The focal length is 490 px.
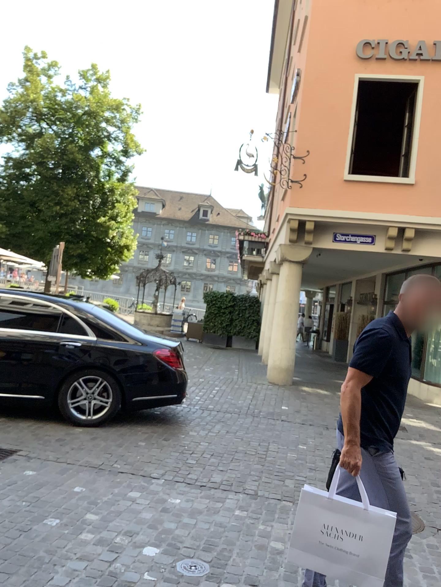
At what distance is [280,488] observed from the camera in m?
4.25

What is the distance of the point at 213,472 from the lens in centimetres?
453

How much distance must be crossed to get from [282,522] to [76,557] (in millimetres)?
1495

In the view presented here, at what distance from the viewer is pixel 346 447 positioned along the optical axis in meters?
2.28

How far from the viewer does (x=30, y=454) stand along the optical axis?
4.55 m

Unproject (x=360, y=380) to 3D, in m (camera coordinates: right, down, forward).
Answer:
(0.67, 0.43, 2.38)

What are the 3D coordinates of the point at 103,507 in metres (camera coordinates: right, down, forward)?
(-0.85, 1.54, 3.54)

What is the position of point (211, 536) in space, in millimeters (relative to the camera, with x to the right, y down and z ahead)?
(-67, 1618, 3254)

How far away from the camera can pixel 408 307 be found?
2.39 metres

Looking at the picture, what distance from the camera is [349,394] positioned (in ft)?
7.65

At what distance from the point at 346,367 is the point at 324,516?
0.68m

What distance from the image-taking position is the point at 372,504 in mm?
2289

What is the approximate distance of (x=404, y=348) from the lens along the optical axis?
8.06ft

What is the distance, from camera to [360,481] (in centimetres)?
230
